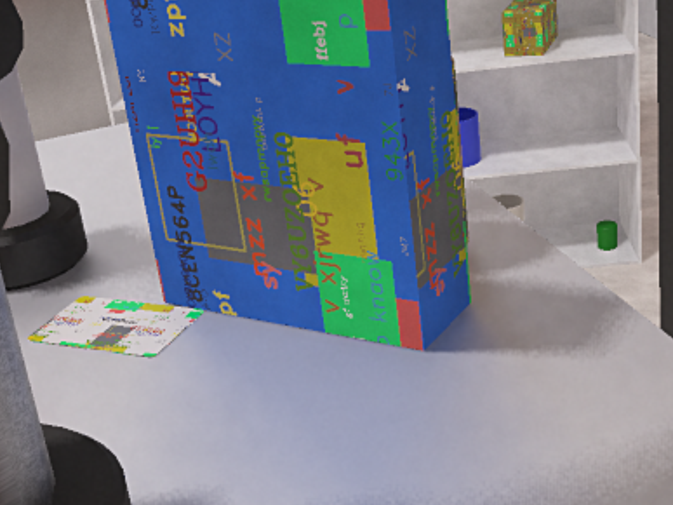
* **depth at the box at (294,119):** 58cm.
* **camera depth of the card at (117,326):** 67cm.
* **distance from camera to the spot at pixel (628,37):** 204cm.
* **farthest of the spot at pixel (482,164) and the spot at pixel (275,235):** The spot at pixel (482,164).
* **the spot at pixel (661,72) z distance from camera:** 116cm.
* **the spot at pixel (101,30) distance from lens:** 204cm.
* **depth reading for the spot at pixel (336,86):** 56cm.
